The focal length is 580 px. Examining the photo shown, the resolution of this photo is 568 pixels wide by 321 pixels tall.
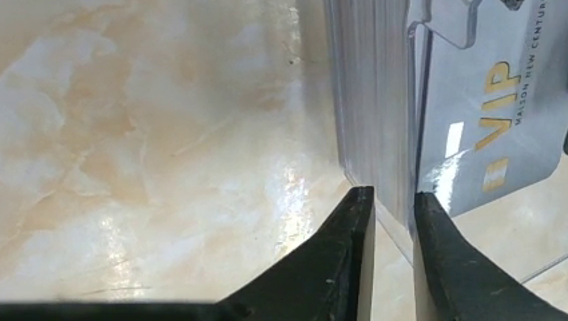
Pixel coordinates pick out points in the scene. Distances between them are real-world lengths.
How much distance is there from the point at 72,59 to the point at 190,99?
0.03 meters

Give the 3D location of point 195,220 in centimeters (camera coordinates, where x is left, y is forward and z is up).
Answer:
(2.5, 17.7, -1.7)

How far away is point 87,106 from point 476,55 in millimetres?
92

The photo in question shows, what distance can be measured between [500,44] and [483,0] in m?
0.01

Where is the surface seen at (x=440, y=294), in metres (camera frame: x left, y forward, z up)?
(-0.022, 0.081, -0.019)

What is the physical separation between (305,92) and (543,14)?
69mm

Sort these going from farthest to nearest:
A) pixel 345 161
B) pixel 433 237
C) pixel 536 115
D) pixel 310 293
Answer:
pixel 345 161
pixel 536 115
pixel 433 237
pixel 310 293

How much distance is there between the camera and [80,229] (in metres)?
0.16

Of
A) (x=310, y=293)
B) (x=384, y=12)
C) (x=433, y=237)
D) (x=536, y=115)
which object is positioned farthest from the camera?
(x=536, y=115)

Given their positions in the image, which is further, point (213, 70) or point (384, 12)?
point (213, 70)

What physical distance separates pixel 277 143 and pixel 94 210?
0.168 ft

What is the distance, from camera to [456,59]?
125 mm

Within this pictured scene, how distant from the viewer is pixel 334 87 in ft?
0.55

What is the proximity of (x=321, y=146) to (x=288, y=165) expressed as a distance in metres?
0.01

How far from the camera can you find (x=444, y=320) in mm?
70

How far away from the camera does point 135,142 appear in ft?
0.51

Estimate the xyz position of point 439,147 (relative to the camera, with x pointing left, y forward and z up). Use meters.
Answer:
(-0.039, 0.140, 0.003)

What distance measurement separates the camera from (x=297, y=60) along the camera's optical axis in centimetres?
15.8

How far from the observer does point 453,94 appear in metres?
0.13

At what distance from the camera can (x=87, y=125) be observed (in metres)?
0.15

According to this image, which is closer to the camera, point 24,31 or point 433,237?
point 433,237

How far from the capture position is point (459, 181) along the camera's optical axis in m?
0.15

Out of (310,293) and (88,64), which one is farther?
(88,64)
